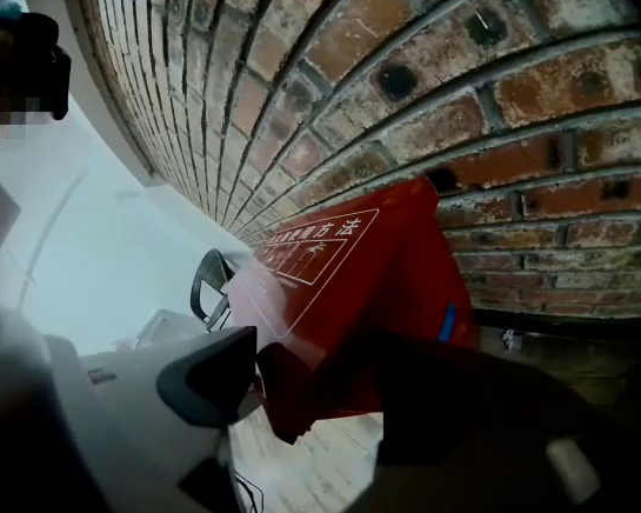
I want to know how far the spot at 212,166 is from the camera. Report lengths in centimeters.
44 cm.
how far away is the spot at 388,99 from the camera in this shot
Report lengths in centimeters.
13 cm.
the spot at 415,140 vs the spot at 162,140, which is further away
The spot at 162,140.
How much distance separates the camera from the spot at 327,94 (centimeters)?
15 cm.
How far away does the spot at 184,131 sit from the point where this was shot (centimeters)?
33 cm.
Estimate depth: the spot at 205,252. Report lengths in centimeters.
131 cm.
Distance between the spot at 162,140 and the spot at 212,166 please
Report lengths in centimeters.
30 cm.
